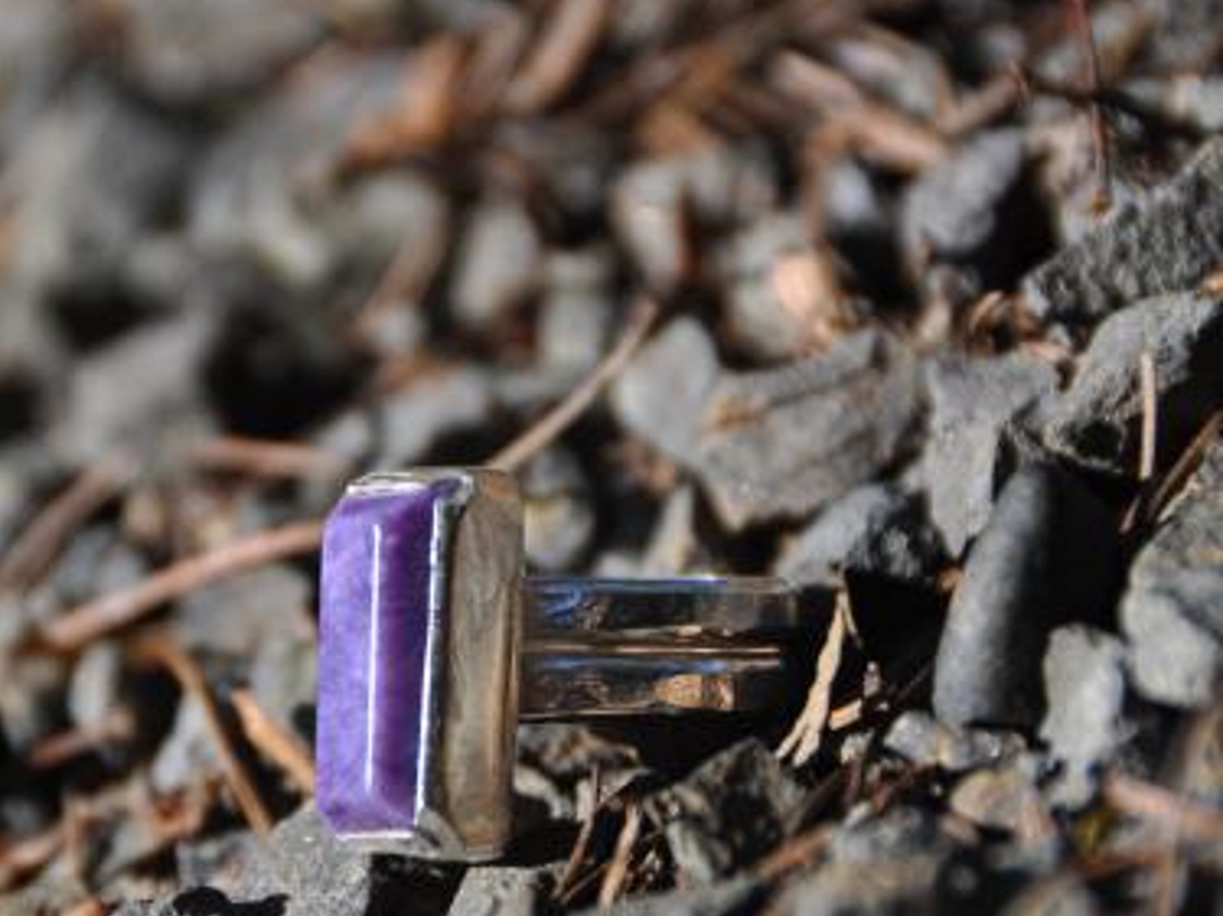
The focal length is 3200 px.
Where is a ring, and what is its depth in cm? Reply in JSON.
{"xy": [507, 656], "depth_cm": 15.6}
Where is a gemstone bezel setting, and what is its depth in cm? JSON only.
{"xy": [445, 666], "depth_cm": 15.4}
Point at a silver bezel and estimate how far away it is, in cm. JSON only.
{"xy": [464, 666], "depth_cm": 15.5}
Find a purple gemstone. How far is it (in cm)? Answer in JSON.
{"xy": [373, 653], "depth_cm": 15.5}
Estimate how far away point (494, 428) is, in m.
0.197
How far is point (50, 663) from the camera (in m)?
0.198
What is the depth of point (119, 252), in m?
0.232
